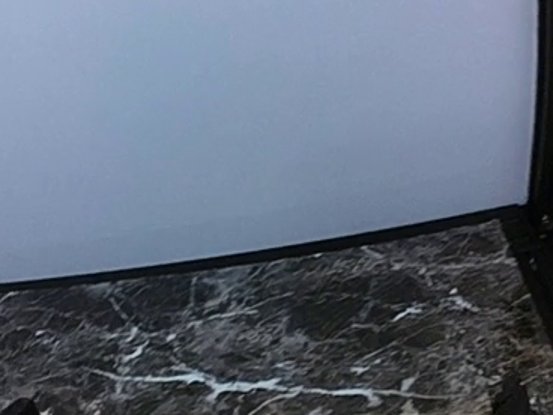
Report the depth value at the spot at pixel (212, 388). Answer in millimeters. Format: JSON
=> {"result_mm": 420}
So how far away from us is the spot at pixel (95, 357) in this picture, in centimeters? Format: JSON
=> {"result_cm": 46.9}
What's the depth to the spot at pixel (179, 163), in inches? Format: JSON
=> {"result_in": 19.7}
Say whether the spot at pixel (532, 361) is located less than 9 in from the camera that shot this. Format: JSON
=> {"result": false}
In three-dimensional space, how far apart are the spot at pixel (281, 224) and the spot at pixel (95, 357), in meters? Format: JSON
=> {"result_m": 0.236}
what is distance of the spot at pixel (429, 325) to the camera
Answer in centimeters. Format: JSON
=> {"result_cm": 42.1}
